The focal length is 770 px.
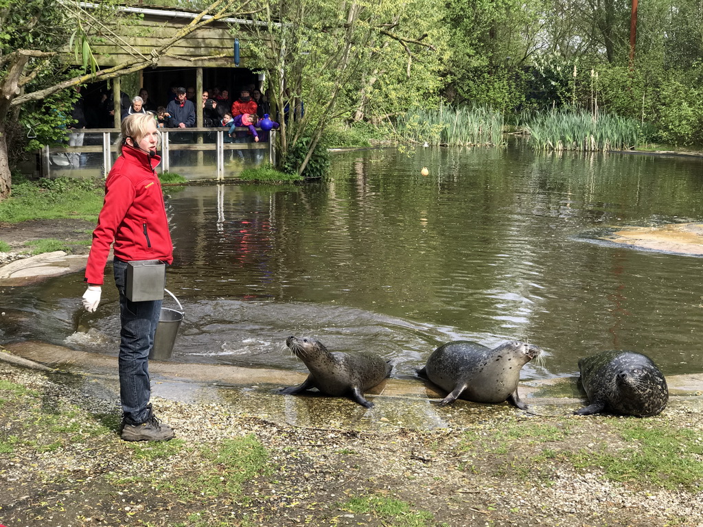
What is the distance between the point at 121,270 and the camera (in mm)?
4652

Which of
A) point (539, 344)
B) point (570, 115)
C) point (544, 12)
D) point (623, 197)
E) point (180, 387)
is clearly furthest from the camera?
point (544, 12)

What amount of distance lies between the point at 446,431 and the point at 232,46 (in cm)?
1722

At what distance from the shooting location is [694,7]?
42312mm

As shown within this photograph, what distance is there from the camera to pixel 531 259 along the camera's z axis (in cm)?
1180

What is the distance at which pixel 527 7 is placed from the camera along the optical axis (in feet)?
151

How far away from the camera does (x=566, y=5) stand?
49.6m

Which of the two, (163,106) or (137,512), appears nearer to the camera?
(137,512)

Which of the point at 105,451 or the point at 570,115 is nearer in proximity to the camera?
the point at 105,451

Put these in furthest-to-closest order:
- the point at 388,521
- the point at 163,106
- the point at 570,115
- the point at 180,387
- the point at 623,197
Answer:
the point at 570,115 > the point at 163,106 > the point at 623,197 > the point at 180,387 > the point at 388,521

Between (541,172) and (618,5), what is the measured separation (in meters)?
25.5

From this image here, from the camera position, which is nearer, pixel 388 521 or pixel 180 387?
pixel 388 521

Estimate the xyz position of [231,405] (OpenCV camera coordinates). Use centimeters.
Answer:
(-86, 101, 548)

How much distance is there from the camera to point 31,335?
7258 millimetres

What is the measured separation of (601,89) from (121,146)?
38.9 meters

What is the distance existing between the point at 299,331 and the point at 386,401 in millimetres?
2282

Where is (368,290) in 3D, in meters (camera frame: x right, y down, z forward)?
(0.21, 0.34, 9.75)

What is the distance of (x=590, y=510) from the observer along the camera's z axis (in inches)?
159

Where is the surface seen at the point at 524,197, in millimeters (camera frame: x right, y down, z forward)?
(4238, -1609, 18859)

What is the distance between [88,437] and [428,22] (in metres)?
22.7

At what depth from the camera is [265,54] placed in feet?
66.1

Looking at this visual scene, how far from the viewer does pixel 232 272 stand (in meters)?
10.5

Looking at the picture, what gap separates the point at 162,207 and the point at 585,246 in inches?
373
